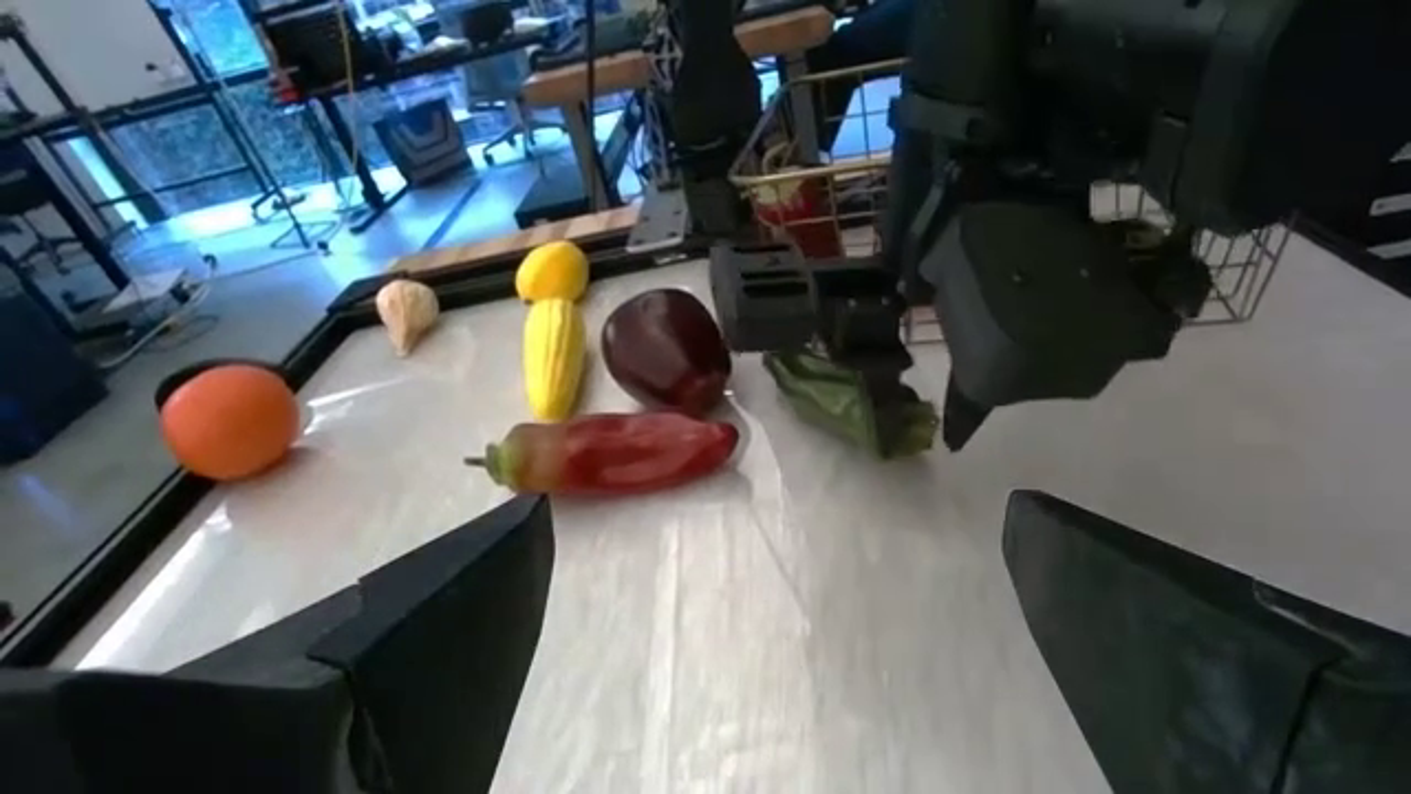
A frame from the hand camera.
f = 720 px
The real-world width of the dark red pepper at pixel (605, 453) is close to 4 cm.
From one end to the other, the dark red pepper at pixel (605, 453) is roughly 14 cm.
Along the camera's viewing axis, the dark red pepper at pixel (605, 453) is 36 cm out.
